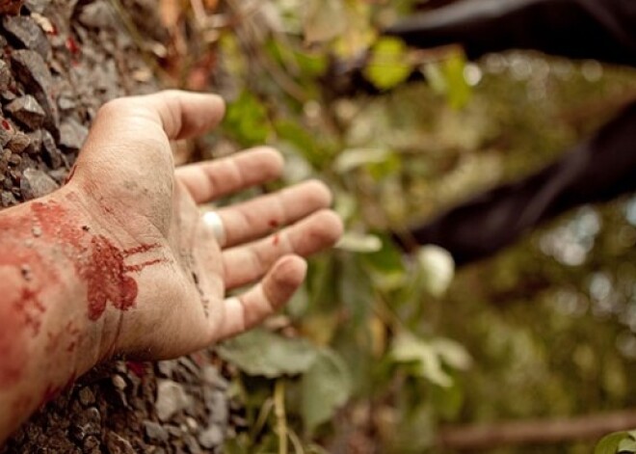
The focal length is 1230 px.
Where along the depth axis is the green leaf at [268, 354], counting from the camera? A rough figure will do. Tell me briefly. Approximately 73 cm.
